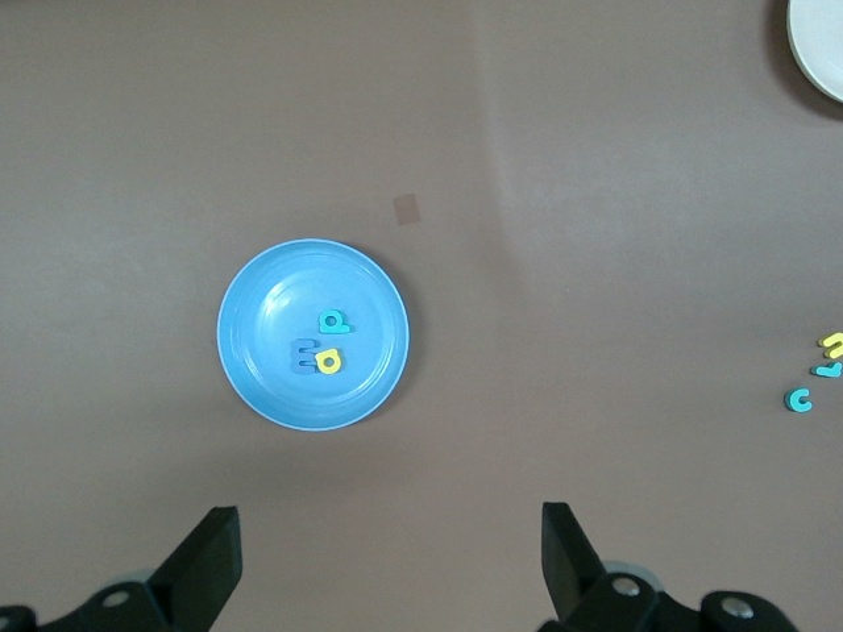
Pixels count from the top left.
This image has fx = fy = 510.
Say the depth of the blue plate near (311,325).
About 0.541 m.
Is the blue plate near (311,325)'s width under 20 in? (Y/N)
Y
